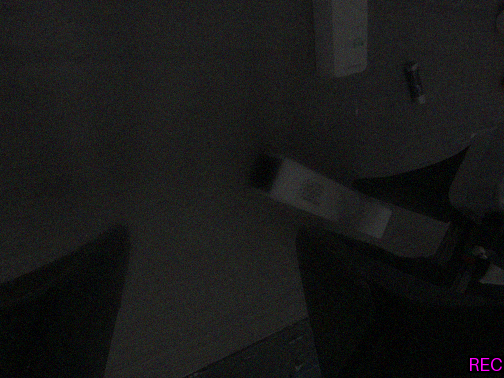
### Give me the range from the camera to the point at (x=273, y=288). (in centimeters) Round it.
29

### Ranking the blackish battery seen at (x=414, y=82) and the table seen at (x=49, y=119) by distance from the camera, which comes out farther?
blackish battery

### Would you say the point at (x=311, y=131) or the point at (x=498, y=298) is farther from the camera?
point at (x=311, y=131)

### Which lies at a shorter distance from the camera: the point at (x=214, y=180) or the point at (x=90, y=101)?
point at (x=90, y=101)

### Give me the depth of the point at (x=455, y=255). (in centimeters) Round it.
20

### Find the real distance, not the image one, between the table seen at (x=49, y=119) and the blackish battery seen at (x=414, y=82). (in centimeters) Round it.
30

